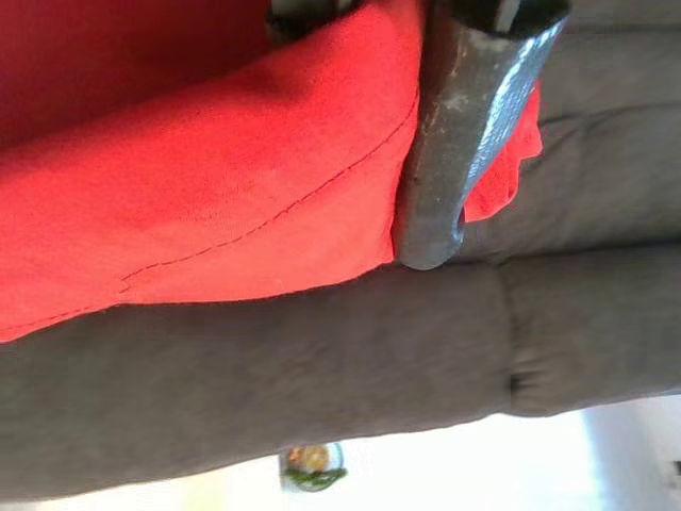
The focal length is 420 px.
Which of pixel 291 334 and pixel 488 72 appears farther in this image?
pixel 291 334

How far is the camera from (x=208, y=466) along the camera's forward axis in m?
0.48

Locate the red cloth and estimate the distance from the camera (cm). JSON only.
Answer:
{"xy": [214, 181], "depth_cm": 5.5}

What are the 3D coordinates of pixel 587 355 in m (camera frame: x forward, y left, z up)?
(0.543, -0.324, -0.126)

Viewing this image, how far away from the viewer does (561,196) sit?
59.3cm

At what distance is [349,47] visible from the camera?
52 millimetres

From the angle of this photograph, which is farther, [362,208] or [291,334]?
[291,334]

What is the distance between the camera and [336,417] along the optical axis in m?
0.49

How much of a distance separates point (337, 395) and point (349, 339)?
2.57 inches

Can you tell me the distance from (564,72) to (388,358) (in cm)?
47.4

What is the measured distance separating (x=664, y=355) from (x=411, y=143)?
66.3 cm

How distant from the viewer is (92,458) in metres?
0.44

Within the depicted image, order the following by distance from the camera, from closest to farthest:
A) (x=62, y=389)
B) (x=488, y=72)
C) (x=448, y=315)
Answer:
(x=488, y=72), (x=62, y=389), (x=448, y=315)

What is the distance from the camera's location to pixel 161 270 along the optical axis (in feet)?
0.21

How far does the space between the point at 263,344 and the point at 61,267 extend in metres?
0.42

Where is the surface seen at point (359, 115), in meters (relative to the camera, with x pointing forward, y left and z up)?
(0.055, -0.002, 0.019)

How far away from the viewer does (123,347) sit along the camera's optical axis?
45.0 cm

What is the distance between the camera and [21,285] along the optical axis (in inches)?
2.47
